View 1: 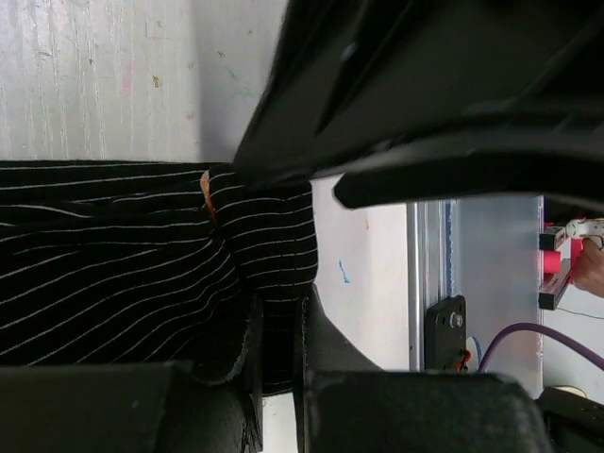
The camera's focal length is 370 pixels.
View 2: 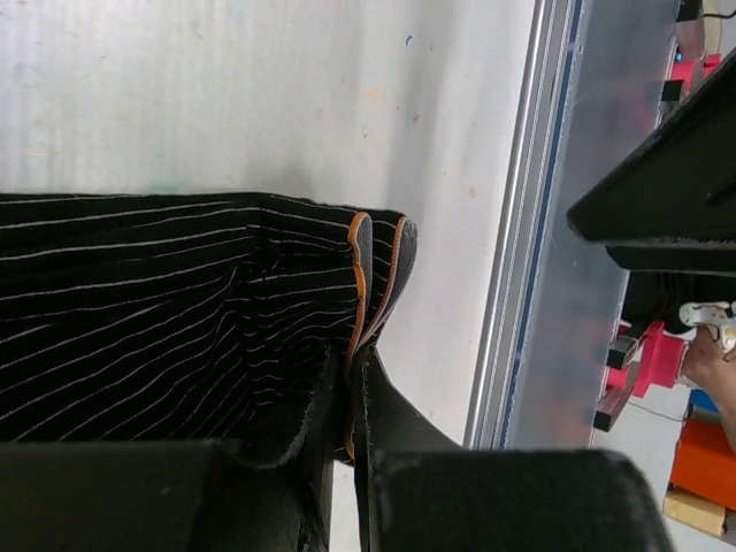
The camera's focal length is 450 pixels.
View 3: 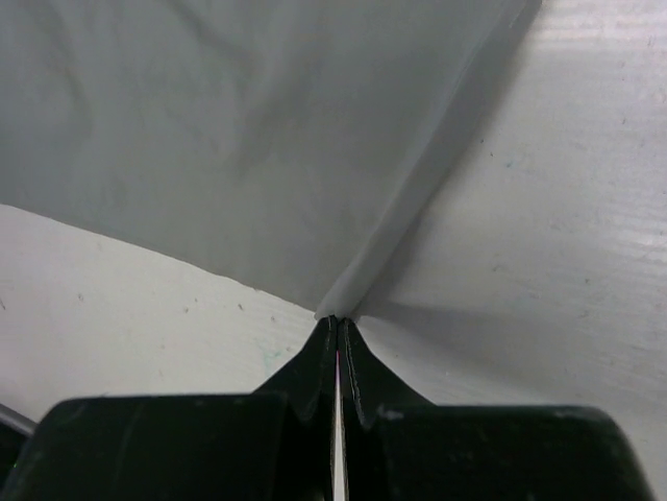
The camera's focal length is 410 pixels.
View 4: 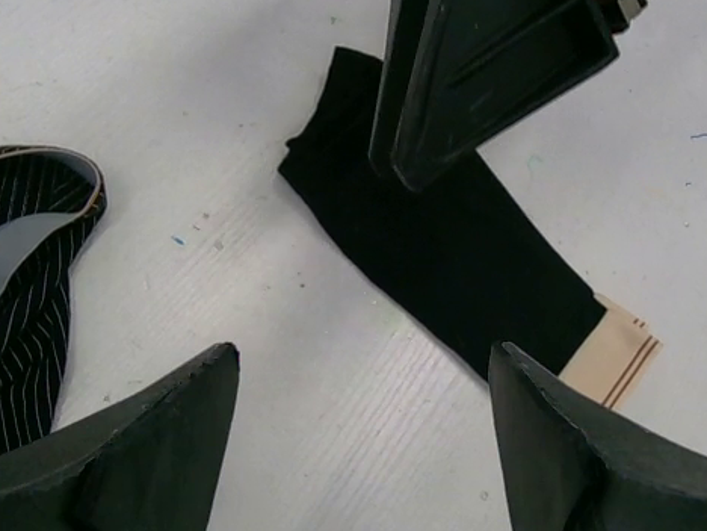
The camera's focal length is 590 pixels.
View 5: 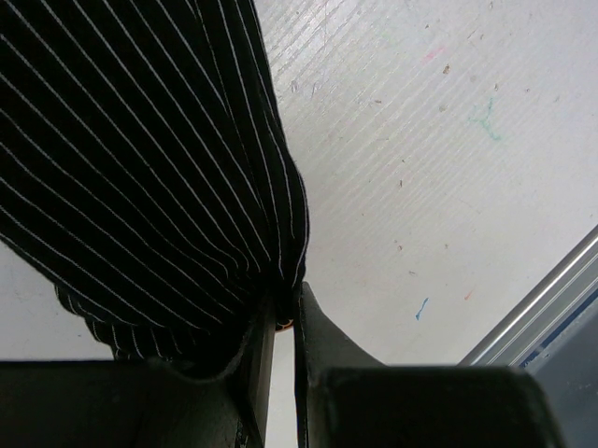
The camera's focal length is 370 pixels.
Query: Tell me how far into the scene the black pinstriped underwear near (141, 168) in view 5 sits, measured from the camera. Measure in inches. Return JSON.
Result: {"result_in": 5}
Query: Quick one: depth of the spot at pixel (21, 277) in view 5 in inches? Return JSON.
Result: {"result_in": 5}
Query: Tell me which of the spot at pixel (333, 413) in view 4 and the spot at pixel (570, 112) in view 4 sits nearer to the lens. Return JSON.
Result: {"result": "spot at pixel (333, 413) in view 4"}
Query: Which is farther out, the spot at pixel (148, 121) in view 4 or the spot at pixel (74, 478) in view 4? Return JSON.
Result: {"result": "spot at pixel (148, 121) in view 4"}
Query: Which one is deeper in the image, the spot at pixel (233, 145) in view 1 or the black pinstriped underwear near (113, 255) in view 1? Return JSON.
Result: {"result": "spot at pixel (233, 145) in view 1"}
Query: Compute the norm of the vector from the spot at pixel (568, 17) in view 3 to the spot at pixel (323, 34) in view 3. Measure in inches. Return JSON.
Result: {"result_in": 3}
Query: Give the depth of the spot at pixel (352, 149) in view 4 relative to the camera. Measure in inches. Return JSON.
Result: {"result_in": 13}
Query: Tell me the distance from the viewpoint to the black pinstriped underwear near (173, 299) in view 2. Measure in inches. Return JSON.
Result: {"result_in": 5}
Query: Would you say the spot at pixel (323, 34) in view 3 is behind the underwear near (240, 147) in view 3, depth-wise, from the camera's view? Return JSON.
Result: {"result": false}
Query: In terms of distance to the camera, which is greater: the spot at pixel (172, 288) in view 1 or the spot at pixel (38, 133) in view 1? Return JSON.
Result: {"result": "spot at pixel (172, 288) in view 1"}
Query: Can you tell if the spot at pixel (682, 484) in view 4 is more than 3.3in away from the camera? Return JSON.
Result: {"result": false}
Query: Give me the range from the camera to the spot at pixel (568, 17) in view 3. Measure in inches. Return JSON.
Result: {"result_in": 4}
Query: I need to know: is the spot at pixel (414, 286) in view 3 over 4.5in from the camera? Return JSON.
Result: {"result": true}
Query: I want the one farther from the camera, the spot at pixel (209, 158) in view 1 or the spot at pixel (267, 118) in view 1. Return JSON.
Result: {"result": "spot at pixel (209, 158) in view 1"}
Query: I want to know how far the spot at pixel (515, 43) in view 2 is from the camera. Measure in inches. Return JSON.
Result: {"result_in": 10}
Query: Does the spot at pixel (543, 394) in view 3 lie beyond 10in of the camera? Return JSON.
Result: {"result": false}
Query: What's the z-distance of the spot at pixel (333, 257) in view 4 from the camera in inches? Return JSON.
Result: {"result_in": 12}
